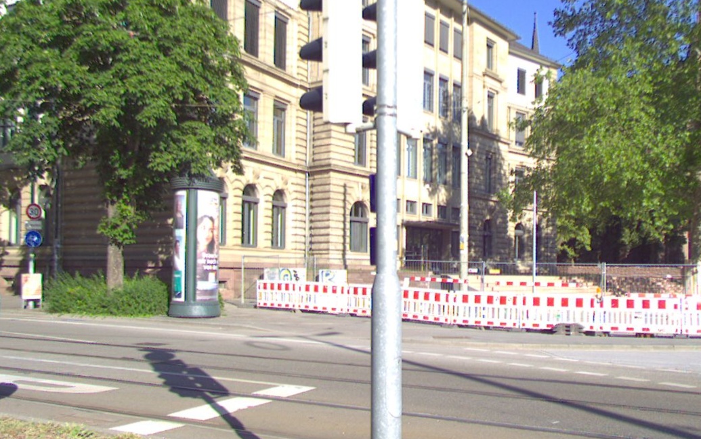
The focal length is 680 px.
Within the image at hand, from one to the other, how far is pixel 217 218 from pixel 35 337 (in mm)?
7870

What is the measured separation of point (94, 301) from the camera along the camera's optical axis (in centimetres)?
2267

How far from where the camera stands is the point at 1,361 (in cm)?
1114

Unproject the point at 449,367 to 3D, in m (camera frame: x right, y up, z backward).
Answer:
(1.61, -2.33, -10.77)

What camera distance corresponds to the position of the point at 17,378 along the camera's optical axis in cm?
929

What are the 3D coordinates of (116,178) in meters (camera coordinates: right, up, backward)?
(-7.66, 1.31, -22.69)

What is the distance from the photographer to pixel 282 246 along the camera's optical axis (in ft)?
119

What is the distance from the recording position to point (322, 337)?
17131 mm

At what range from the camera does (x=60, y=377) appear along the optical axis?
9.40 meters

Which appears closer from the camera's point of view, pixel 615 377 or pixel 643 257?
pixel 615 377

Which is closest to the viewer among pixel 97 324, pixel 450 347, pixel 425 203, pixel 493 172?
pixel 450 347

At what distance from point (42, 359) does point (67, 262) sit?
73.5 ft

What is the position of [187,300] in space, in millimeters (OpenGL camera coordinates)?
(-5131, -2504, -21448)

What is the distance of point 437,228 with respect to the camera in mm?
43376

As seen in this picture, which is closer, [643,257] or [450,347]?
[450,347]

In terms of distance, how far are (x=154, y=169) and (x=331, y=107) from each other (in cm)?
1784

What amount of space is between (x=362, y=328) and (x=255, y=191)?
16.0 metres

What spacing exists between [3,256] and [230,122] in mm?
18785

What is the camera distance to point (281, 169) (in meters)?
35.5

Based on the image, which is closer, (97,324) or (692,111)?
(97,324)

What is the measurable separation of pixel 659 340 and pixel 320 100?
16510mm

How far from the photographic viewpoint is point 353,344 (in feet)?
49.7

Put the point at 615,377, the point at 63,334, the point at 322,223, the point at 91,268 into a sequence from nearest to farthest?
the point at 615,377 < the point at 63,334 < the point at 91,268 < the point at 322,223
